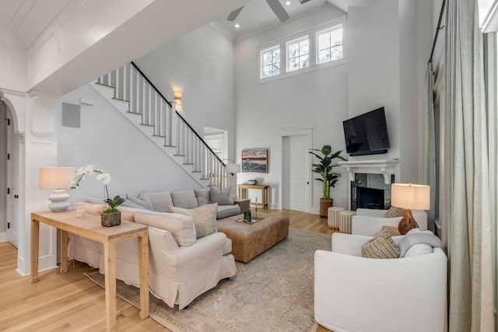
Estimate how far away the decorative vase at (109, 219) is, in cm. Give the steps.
Edges: (100, 219), (121, 219)
Real size ≈ 19.1 cm
Apparent size = 121 - 100 = 21 px
Focal length ≈ 230 px
Distance from the camera = focal length · real size / apparent size = 230 · 19.1 / 21 = 209.2 cm
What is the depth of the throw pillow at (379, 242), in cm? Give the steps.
Edges: (361, 250), (399, 250)
Real size ≈ 31.7 cm
Apparent size = 399 - 361 = 38 px
Distance from the camera = focal length · real size / apparent size = 230 · 31.7 / 38 = 191.9 cm
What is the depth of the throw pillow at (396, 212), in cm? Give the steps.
Edges: (386, 212), (404, 212)
Real size ≈ 26.3 cm
Apparent size = 404 - 386 = 18 px
Distance from the camera = focal length · real size / apparent size = 230 · 26.3 / 18 = 336.1 cm
